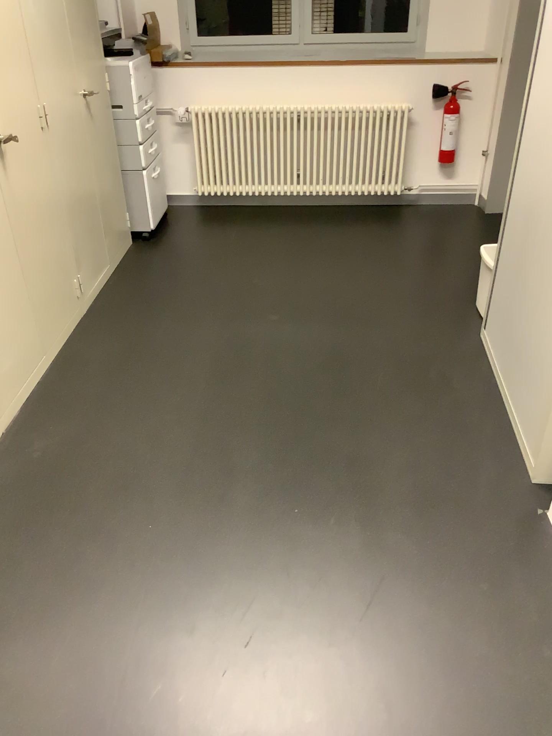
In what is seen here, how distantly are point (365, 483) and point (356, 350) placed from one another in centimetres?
85

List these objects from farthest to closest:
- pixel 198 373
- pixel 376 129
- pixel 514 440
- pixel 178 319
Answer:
pixel 376 129 → pixel 178 319 → pixel 198 373 → pixel 514 440

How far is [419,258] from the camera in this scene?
3.64m

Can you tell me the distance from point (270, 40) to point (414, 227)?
1.90 m

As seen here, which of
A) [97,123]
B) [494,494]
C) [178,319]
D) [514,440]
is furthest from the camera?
[97,123]

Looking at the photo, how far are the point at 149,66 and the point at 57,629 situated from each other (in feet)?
11.3

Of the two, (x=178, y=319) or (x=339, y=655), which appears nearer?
(x=339, y=655)

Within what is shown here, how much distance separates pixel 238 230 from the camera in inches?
162

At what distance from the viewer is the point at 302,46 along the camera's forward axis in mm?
4629

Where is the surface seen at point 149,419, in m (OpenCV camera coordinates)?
(-0.48, 0.23, 2.36)

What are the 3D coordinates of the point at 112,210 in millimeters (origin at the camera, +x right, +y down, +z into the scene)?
(-951, -878, 3572)

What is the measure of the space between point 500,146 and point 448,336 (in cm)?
85

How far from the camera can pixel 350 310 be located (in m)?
3.10

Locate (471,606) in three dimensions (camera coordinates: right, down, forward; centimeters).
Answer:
(53, 66, 164)

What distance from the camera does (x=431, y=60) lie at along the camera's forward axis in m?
4.18

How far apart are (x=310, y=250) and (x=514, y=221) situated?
1.57 metres

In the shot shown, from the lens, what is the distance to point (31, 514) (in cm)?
195

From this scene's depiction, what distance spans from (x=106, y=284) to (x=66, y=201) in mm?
661

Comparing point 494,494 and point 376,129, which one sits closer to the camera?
point 494,494

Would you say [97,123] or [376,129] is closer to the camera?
[97,123]

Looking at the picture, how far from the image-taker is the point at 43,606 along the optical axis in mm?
1657

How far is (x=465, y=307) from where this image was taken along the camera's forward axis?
122 inches

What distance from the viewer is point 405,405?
7.91 ft
